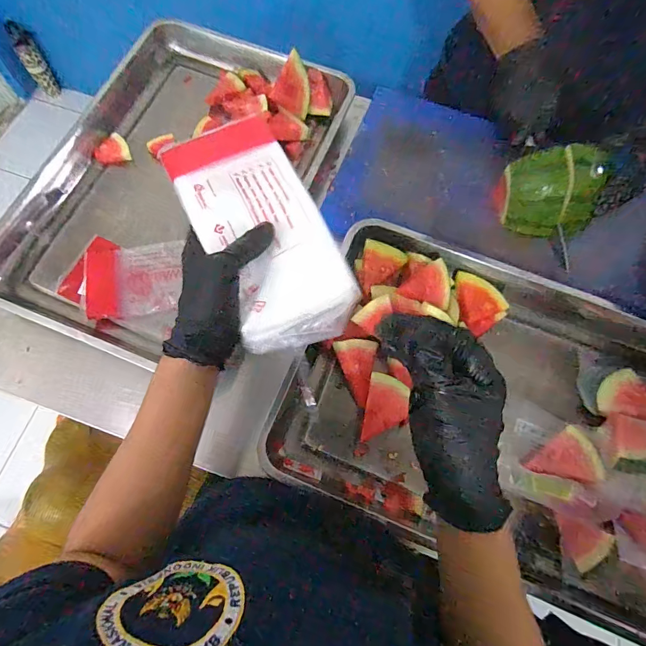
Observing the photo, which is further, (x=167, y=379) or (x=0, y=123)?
(x=0, y=123)

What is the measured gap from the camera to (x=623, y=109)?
599mm

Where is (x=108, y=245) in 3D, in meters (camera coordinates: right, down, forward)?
(-0.331, -0.118, 0.566)

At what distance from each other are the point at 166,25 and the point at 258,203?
586mm

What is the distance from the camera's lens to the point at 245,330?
1.071ft

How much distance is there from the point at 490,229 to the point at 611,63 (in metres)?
0.264

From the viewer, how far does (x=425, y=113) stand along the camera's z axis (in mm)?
684

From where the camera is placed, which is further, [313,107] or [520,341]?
[313,107]

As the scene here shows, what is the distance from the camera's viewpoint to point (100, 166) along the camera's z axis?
624mm

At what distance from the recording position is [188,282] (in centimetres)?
31.5

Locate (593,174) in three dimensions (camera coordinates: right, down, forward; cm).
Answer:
(37.2, -20.5, 57.9)

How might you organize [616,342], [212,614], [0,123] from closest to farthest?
[212,614]
[616,342]
[0,123]

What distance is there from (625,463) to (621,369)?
0.137 metres

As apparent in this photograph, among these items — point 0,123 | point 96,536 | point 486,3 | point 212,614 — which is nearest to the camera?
point 212,614

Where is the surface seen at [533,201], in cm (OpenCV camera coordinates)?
(30.1, -17.5, 59.4)

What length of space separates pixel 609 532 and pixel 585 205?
1.426 feet

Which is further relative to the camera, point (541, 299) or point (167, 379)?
point (541, 299)

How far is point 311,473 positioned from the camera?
0.488m

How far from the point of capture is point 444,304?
549 millimetres

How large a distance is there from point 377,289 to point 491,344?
0.198 m

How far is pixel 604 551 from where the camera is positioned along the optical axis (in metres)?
0.463

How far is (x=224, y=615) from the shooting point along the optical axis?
170 millimetres

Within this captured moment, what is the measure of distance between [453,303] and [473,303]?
0.032m
